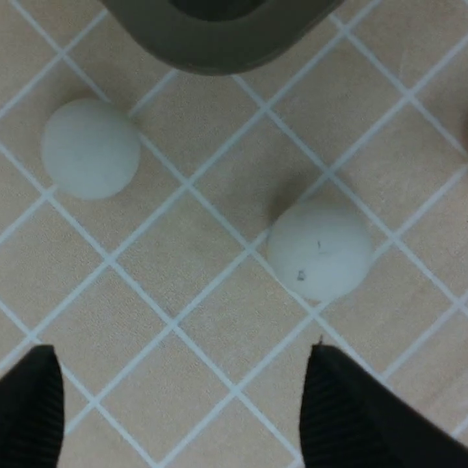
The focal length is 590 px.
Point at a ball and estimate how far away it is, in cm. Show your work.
Location: (89, 138)
Edge pixels: (90, 99), (90, 199)
Span in the image = 199 - 99 = 100 px
Actual span: about 4.0 cm
Distance from the camera = focal length * actual span / span in the image = 590 * 4.0 / 100 = 23.6 cm
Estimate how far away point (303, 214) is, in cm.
23.1
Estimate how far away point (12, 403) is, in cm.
9.2
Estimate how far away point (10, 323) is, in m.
0.261
